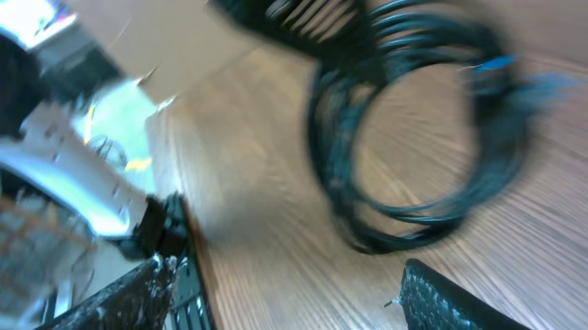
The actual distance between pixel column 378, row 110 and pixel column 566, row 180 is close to 310 mm.
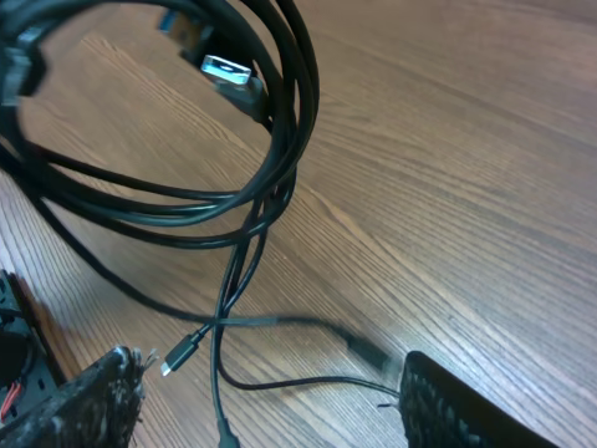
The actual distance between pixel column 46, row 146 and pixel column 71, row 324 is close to 353 mm.
